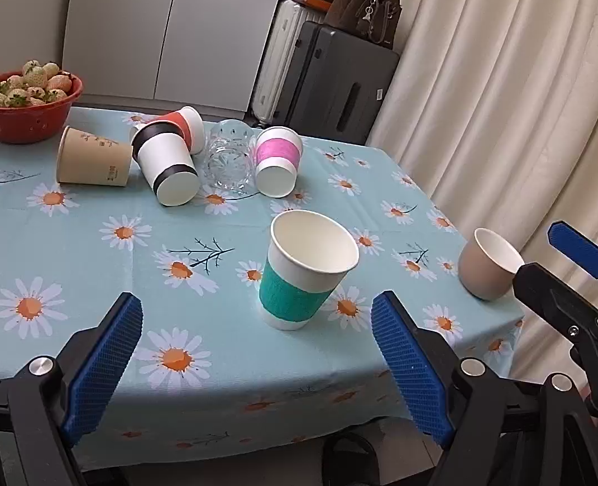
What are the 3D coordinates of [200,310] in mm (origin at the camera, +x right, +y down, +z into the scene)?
(-86, 62, 296)

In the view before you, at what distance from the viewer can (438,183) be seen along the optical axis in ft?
3.930

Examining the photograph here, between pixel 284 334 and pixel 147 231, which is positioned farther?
pixel 147 231

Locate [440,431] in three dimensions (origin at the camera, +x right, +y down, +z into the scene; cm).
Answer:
(3.6, 4.7, 7.1)

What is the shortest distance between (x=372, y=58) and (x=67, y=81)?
1.167 meters

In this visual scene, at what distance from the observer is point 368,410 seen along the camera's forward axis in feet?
1.438

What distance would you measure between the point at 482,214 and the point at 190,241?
39.39 inches

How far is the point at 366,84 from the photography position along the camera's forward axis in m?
1.301

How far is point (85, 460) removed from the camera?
29.3cm

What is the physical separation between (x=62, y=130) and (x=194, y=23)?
4.127 ft

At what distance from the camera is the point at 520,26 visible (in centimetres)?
76.4

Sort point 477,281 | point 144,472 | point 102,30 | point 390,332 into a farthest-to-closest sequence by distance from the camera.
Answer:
point 102,30 → point 144,472 → point 477,281 → point 390,332

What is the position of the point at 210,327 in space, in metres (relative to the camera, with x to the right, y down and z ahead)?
(-0.075, 0.074, 0.287)

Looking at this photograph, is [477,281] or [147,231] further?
[477,281]

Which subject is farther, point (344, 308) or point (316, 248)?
point (344, 308)

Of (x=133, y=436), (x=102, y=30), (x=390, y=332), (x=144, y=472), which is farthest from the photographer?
(x=102, y=30)

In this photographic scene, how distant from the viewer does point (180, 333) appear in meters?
0.270

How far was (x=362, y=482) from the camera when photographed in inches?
20.26

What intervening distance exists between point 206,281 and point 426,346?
10.35 inches

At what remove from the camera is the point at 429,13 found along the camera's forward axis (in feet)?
3.558

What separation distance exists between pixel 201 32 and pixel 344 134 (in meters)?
0.846

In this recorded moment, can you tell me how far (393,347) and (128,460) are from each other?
0.395 metres

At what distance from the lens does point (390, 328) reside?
4.29 inches
